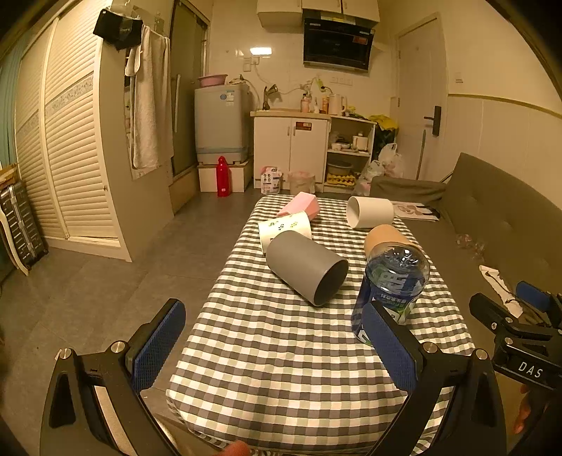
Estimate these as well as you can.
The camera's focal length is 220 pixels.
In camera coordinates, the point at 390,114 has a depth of 1.884 m.
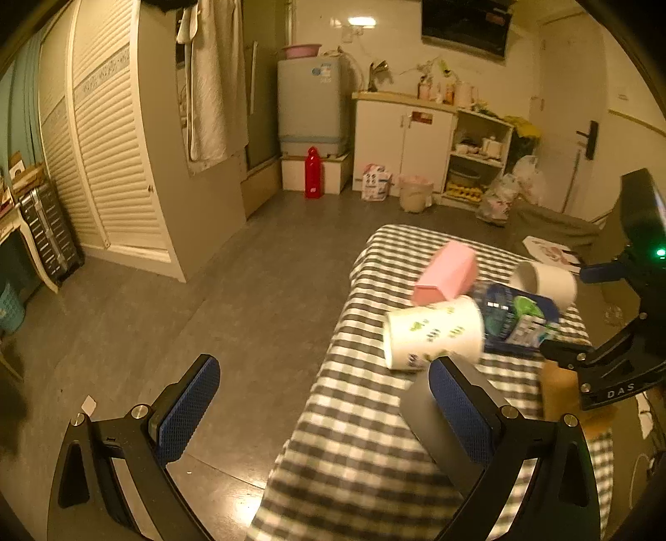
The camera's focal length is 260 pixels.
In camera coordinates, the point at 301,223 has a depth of 1.503 m.
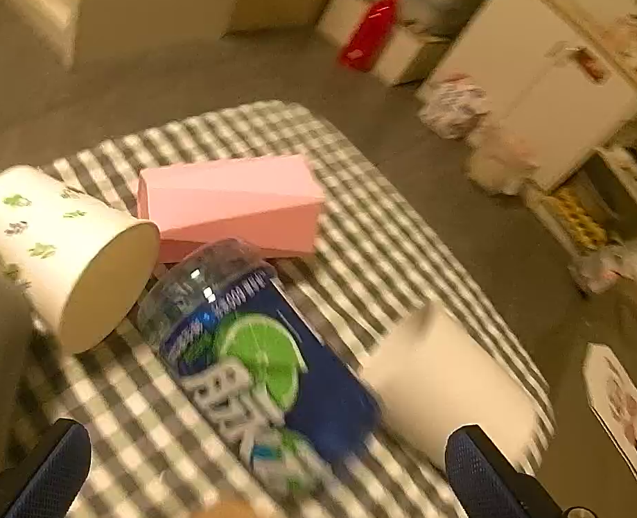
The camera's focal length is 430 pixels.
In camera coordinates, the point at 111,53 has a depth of 1.080 m.
